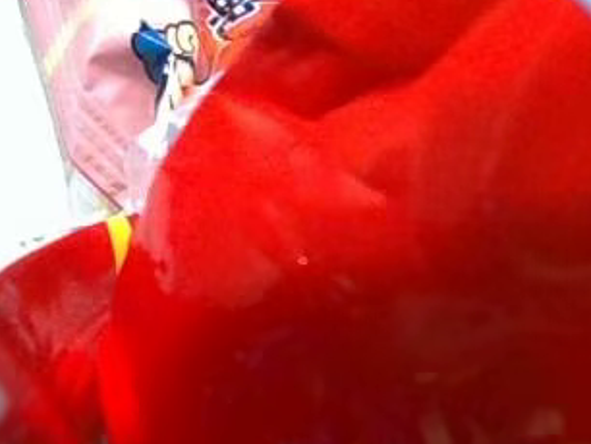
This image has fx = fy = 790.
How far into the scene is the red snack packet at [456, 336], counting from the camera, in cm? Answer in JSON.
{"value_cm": 6.3}
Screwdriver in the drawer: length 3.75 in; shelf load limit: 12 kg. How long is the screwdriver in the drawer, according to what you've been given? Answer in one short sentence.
The screwdriver in the drawer is 3.75 in long.
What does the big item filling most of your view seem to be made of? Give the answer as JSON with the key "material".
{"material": "plastic film"}
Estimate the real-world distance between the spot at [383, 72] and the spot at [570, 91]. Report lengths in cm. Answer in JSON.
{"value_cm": 1.6}
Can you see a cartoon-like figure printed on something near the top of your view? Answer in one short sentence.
Yes, there's a cartoon-like figure with a blue part near the top.
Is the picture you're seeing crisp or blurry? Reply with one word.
Blurry
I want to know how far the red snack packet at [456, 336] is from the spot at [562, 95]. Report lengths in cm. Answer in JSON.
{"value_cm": 2.1}
